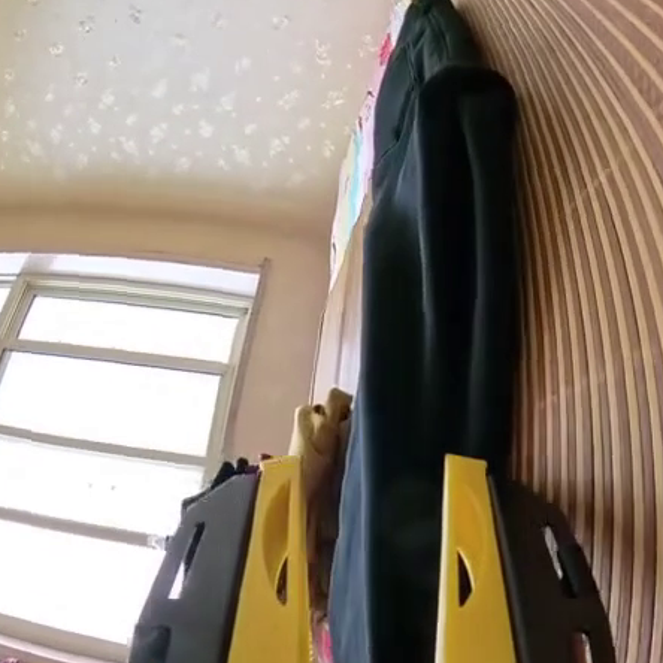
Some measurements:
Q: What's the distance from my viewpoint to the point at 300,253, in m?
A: 2.020 metres
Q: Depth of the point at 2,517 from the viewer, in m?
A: 1.365 metres
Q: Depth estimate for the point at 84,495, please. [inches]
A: 59.1 inches
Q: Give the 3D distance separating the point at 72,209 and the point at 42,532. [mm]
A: 1549 millimetres
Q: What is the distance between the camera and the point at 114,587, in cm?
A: 132.3 centimetres
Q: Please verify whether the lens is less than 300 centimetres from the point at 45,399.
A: yes
